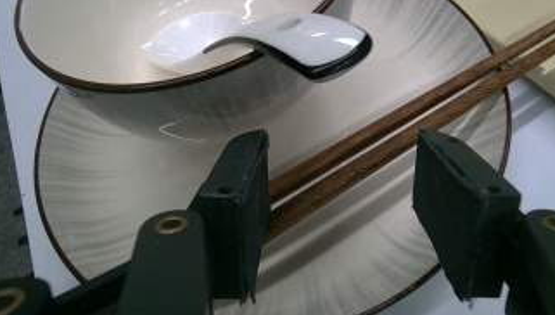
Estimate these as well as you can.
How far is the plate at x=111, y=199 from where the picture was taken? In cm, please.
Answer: 15.6 centimeters
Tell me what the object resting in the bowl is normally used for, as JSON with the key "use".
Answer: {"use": "scooping up soup or other food to eat"}
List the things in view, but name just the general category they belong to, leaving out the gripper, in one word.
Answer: Tableware
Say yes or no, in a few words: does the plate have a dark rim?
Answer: Yes, it does.
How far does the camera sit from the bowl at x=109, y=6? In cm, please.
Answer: 15.3 centimeters
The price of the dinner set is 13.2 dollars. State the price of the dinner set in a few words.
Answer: 13.2 dollars
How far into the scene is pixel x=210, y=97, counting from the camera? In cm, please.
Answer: 10.4 centimeters
